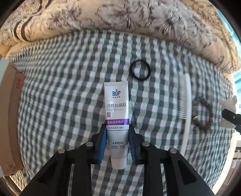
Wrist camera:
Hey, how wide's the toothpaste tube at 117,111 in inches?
1.2
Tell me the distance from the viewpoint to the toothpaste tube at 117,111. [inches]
4.6
